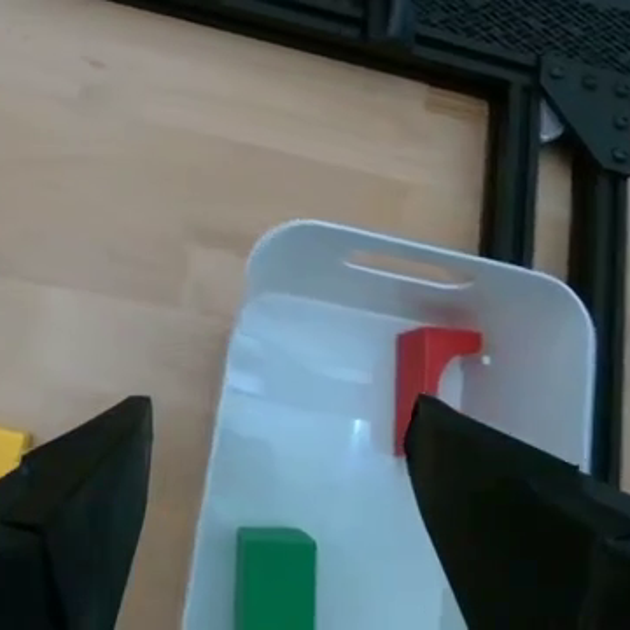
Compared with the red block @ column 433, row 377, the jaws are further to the left in the image.
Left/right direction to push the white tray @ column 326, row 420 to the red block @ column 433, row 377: right.
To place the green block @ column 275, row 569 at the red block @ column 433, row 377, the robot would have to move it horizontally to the right in the image.
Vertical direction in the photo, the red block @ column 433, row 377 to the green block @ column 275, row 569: down.
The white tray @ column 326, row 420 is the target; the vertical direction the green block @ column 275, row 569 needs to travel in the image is up.
